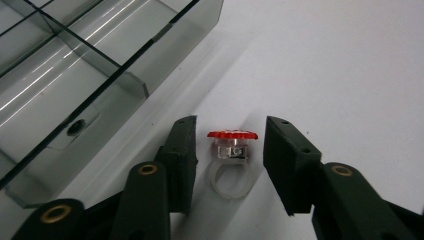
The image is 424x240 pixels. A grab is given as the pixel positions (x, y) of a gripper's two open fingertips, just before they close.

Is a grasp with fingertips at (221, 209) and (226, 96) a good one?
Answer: Yes

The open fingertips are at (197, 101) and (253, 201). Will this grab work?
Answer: No

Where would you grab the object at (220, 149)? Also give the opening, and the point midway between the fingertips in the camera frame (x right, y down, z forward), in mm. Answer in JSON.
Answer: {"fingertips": [[227, 193], [231, 108]], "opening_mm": 45, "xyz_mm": [9, 14, 112]}

